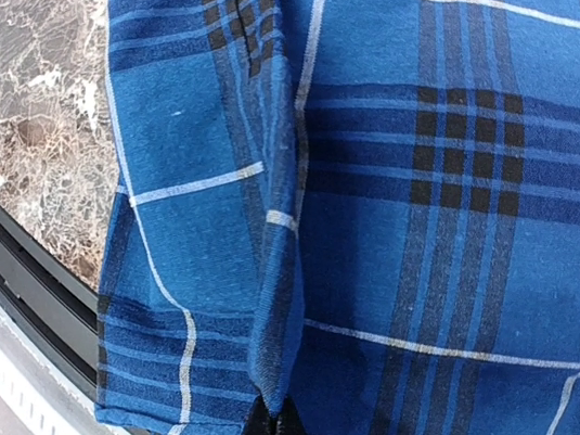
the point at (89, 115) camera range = 16.0 centimetres.
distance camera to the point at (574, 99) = 9.8 centimetres.
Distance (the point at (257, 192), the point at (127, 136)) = 5.3 centimetres.
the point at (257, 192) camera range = 12.1 centimetres.
